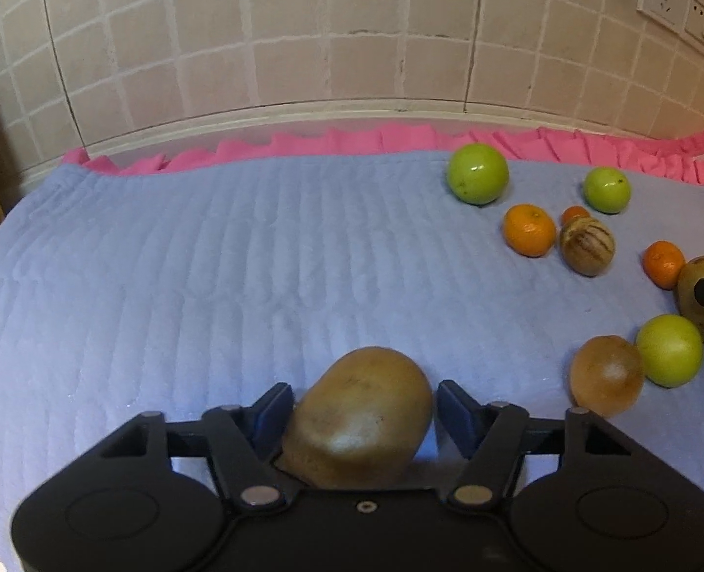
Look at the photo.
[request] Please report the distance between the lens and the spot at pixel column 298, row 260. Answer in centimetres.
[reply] 22 cm.
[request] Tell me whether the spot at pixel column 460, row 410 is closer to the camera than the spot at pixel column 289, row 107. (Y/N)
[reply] Y.
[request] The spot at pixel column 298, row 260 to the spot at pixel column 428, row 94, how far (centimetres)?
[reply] 26 cm.
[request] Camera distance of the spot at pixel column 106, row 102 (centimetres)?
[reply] 31 cm.
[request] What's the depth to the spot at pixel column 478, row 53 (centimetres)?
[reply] 31 cm.
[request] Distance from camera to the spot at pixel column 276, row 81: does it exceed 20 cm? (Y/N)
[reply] Y.
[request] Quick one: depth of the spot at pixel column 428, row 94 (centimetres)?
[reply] 35 cm.
